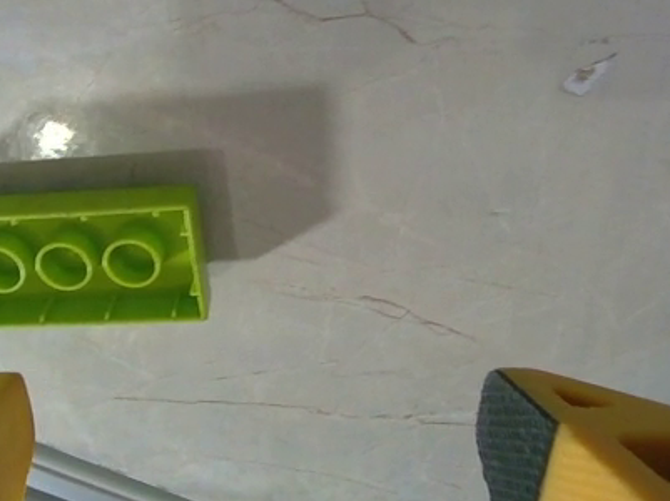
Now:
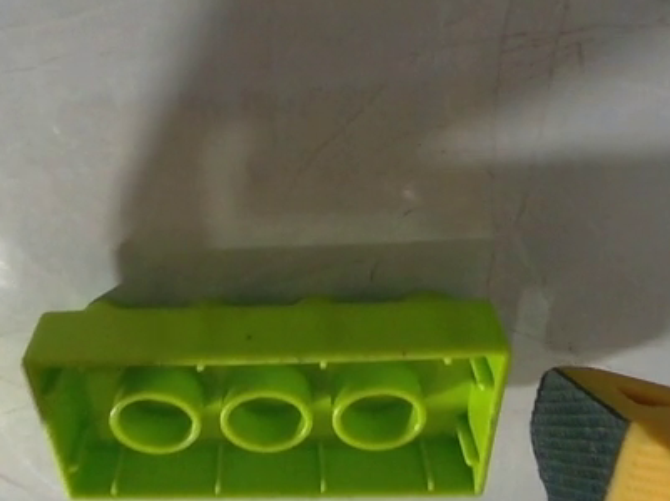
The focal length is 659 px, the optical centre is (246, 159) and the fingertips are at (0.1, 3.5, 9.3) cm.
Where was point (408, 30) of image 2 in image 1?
[117, 19]
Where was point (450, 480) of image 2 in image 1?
[186, 309]
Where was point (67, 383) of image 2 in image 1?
out of view
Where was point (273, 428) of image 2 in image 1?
[71, 274]
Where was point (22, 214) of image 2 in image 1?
out of view
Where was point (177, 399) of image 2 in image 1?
[8, 251]
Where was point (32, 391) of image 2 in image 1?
out of view
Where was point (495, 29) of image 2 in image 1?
[164, 16]
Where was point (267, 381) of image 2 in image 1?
[60, 237]
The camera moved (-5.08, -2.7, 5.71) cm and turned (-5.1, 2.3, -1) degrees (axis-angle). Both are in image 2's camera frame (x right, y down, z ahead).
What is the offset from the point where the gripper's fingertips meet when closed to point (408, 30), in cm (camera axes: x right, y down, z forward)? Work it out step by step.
Same point in image 1: (117, 19)
Lens distortion: small
With the camera's turn undone = (117, 19) rotated by (5.1, -2.3, 1) degrees = (89, -48)
Parallax in x = 89 - 408 = -319 px
Pixels from centre = 89 - 246 = -157 px
Depth = (focal length · move right - pixels from centre · move ahead) / parallax = (659 · (-5.08) - (-157) · 5.71) / (-319) = (-3347.72 - (-896.47)) / (-319) = -2451.25 / (-319) = 7.7 cm
Right of the camera = (x - centre x) · depth / focal length = (408 - 246) · 7.7 / 659 = 1.9 cm
Down from the camera = (y - centre y) · depth / focal length = (30 - 159) · 7.7 / 659 = -1.5 cm
From the fingertips = (right, down, depth) - fingertips = (1.9, -1.5, 7.7) - (0.1, 3.5, 9.3) = (1.8, -5.0, -1.6) cm
Would closing now pinch that exact spot? no
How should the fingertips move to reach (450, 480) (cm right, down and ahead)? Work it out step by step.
Same point in image 1: (186, 309)
Lens distortion: small
With the camera's turn undone = (186, 309) rotated by (5.1, -2.3, 1) degrees = (158, 248)
Parallax in x = 158 - 450 = -292 px
Pixels from centre = 158 - 246 = -88 px
Depth = (focal length · move right - pixels from centre · move ahead) / parallax = (659 · (-5.08) - (-88) · 5.71) / (-292) = (-3347.72 - (-502.48)) / (-292) = -2845.24 / (-292) = 9.7 cm
Right of the camera = (x - centre x) · depth / focal length = (450 - 246) · 9.7 / 659 = 3.0 cm
Down from the camera = (y - centre y) · depth / focal length = (480 - 159) · 9.7 / 659 = 4.7 cm
From the fingertips = (right, down, depth) - fingertips = (3.0, 4.7, 9.7) - (0.1, 3.5, 9.3) = (2.9, 1.2, 0.4) cm
Would closing now pinch that exact spot? maybe
